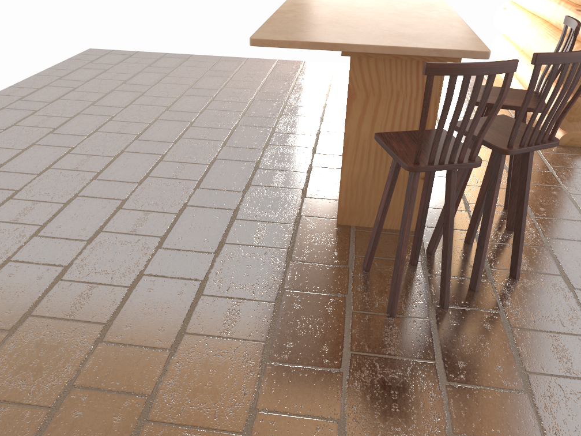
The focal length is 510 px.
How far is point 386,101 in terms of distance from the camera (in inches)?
118

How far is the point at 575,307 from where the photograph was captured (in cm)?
279

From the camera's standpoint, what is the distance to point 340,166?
4.27 metres

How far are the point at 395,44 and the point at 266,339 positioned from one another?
1603 millimetres

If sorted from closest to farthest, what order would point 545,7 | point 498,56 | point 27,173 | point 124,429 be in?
point 124,429
point 27,173
point 545,7
point 498,56

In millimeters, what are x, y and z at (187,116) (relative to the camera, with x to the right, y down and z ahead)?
(-1053, -1029, 5206)

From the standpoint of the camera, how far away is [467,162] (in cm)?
231

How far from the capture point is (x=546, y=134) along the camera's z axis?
2520 mm

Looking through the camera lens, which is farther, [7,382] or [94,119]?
[94,119]

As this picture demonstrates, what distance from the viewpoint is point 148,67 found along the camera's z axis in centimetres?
680

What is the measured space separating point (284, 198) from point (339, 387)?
1760mm

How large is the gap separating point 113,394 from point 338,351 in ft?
3.39

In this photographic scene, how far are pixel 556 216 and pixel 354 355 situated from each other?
210cm

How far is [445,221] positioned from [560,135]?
2.94 meters

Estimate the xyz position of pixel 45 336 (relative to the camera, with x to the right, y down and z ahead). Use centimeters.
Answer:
(-120, 58, 250)

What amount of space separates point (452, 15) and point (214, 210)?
2.05 metres

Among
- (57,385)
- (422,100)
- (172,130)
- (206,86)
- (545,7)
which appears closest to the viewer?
(57,385)

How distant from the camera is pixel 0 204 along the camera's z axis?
3.59m

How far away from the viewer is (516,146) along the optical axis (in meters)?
2.50

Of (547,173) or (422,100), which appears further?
(547,173)

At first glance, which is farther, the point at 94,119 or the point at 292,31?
the point at 94,119

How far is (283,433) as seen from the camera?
2061mm

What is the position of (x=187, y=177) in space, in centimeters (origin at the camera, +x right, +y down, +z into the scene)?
(-81, -31, 402)
